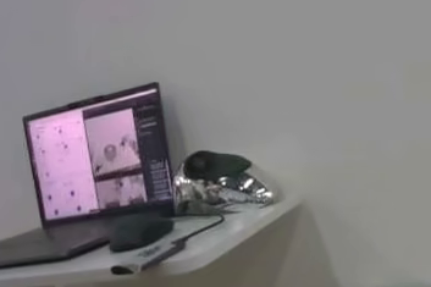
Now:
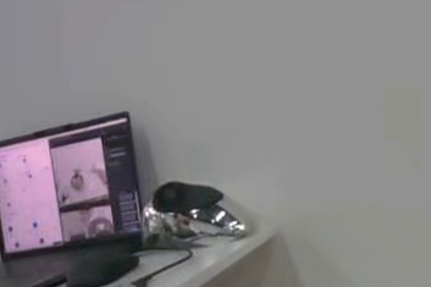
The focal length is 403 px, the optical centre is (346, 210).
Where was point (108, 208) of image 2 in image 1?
[140, 176]
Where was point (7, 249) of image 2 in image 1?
[48, 216]
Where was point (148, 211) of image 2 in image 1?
[179, 180]
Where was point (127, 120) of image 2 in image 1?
[157, 90]
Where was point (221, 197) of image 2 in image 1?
[249, 165]
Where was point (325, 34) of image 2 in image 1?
[350, 1]
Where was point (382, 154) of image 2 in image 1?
[407, 122]
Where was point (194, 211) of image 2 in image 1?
[223, 179]
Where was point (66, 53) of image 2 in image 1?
[96, 24]
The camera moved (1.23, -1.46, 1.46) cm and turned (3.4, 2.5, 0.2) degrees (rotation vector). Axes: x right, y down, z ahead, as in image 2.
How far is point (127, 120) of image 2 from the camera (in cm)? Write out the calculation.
In image 1: (157, 90)
Lens distortion: small
Without the rotation = (157, 90) rotated by (-3.4, -2.5, -0.2) degrees = (138, 114)
Disparity in x = 138 - 127 = 11 px
Pixels from centre = 138 - 346 = -208 px
Depth = (focal length * move right - pixels from centre * move ahead) / disparity = (403 * 1.23 - (-208) * 1.46) / 11 = (495.69 - (-303.68)) / 11 = 799.37 / 11 = 72.7 cm
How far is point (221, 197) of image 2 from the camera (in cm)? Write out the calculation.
In image 1: (249, 165)
Lens distortion: small
Without the rotation = (249, 165) rotated by (-3.4, -2.5, -0.2) degrees = (231, 189)
Disparity in x = 231 - 221 = 10 px
Pixels from centre = 231 - 346 = -115 px
Depth = (focal length * move right - pixels from centre * move ahead) / disparity = (403 * 1.23 - (-115) * 1.46) / 10 = (495.69 - (-167.9)) / 10 = 663.59 / 10 = 66.4 cm
